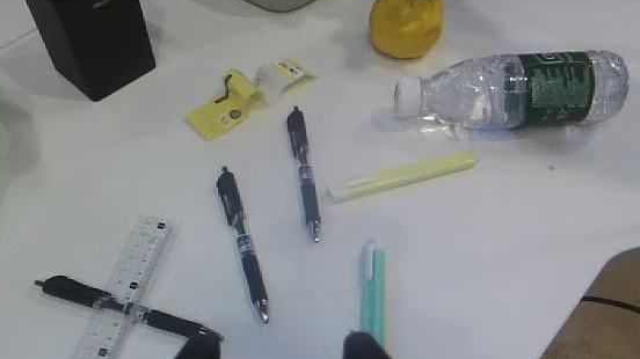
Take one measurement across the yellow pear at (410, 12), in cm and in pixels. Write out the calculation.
True size ~ 6.4 cm
Endpoints: (371, 12), (443, 12)
Size in the image = 443 - 371 = 72 px
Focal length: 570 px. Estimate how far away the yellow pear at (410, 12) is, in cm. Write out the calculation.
Distance from the camera = focal length * true size / size in the image = 570 * 6.4 / 72 = 50.7 cm
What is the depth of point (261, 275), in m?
0.415
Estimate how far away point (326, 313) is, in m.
0.399
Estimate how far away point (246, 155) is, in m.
0.491
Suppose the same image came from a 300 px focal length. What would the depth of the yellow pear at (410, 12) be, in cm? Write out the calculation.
Distance from the camera = focal length * true size / size in the image = 300 * 6.4 / 72 = 26.7 cm
